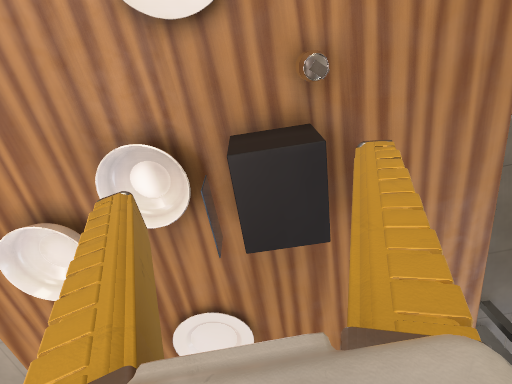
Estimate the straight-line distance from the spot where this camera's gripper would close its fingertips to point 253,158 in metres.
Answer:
0.22

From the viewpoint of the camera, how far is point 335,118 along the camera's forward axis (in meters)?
0.47

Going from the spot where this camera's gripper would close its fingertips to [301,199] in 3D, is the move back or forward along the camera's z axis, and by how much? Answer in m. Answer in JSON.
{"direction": "forward", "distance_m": 0.248}

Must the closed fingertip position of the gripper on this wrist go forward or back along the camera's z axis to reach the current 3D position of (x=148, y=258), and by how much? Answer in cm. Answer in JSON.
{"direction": "back", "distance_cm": 3.3}

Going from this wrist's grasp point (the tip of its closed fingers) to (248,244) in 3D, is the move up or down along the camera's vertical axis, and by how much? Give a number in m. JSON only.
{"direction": "down", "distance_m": 0.080}

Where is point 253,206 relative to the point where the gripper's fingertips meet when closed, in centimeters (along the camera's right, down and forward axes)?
(0.2, 2.2, 25.0)

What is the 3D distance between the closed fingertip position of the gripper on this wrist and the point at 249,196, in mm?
243

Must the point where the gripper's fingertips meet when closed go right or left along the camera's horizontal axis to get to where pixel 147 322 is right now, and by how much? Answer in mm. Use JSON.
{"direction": "left", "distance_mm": 27}

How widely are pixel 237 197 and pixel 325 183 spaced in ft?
0.40

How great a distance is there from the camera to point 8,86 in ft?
1.42

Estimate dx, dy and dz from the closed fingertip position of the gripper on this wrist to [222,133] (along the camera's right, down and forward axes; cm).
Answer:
(-4.8, -9.1, 30.4)

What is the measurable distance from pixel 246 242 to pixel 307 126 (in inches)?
7.83

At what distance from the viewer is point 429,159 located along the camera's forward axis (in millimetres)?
505

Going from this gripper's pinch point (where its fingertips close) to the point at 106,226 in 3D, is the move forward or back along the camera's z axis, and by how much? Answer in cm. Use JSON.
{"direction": "back", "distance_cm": 4.3}

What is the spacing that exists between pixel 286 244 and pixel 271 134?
0.17 meters

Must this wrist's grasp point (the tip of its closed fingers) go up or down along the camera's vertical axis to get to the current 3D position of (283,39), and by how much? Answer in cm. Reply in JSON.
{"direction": "up", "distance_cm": 21.3}

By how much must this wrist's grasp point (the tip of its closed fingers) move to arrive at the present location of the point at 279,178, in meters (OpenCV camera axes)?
(0.037, -0.016, 0.233)

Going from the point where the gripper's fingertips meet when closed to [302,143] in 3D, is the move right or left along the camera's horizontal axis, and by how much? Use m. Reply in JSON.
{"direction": "right", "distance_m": 0.065}

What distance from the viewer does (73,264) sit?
0.10 meters

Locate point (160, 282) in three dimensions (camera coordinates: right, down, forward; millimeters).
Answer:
(-193, 182, 600)
